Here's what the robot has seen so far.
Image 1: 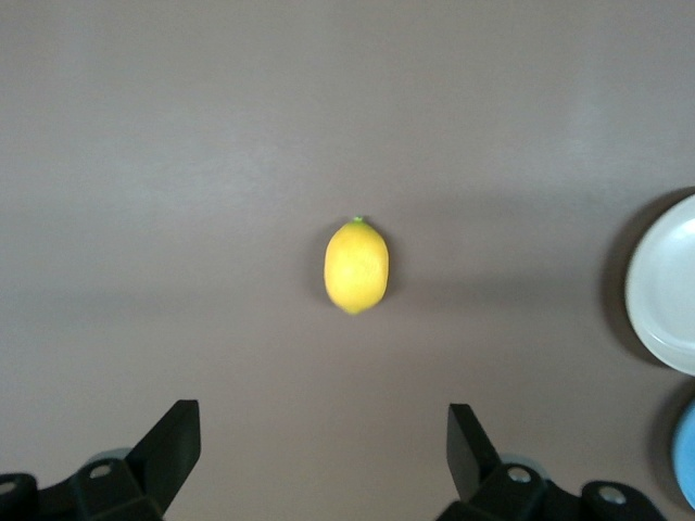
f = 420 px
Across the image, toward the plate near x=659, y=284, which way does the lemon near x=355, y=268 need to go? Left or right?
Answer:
right
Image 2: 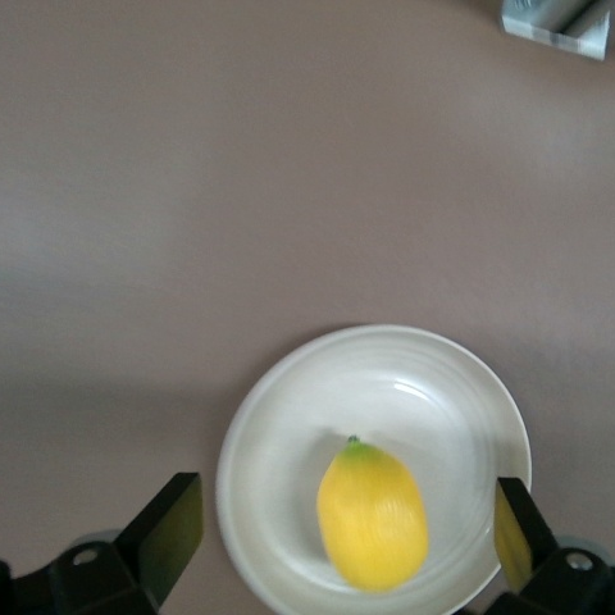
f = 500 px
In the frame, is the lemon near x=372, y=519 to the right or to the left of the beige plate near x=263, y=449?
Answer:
right
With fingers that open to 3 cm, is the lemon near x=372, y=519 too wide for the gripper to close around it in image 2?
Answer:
yes
